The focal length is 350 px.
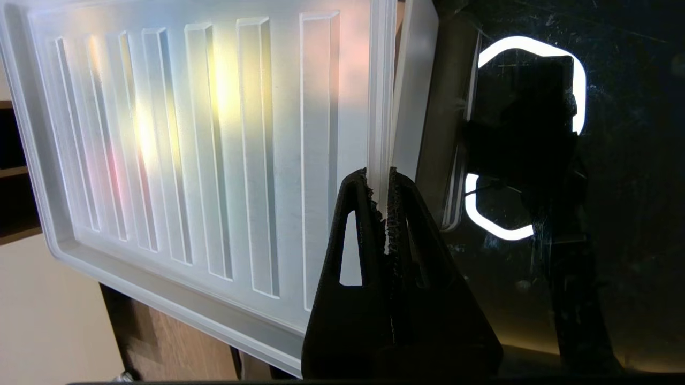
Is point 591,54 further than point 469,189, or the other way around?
point 469,189

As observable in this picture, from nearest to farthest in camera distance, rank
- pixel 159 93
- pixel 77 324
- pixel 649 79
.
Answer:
pixel 649 79 → pixel 159 93 → pixel 77 324

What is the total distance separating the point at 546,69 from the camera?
0.17m

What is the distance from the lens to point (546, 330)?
0.655 feet

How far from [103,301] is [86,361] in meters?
0.19

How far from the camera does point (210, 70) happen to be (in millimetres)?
179

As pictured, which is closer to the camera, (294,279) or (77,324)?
(294,279)

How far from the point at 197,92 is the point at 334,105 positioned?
3.21 inches

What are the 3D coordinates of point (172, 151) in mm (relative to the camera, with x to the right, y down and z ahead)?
(-102, -26, 205)

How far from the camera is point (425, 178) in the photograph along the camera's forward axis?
208mm

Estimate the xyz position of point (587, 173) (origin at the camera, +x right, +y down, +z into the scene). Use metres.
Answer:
(0.121, -0.011, 0.170)

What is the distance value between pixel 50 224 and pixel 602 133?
36.6 cm

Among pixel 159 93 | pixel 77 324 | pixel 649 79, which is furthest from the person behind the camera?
pixel 77 324

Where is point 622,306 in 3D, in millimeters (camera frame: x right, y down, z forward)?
(145, 58, 179)

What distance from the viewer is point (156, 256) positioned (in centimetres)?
23.7

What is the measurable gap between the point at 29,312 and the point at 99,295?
0.573 feet

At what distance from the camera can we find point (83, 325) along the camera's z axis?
1073 millimetres

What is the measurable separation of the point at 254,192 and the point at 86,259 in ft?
0.54

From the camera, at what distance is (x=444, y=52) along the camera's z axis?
184 mm

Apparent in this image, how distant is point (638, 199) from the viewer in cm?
16.3

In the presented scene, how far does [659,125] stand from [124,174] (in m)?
0.30

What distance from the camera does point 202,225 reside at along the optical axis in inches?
8.30

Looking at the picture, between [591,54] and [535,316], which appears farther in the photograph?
[535,316]
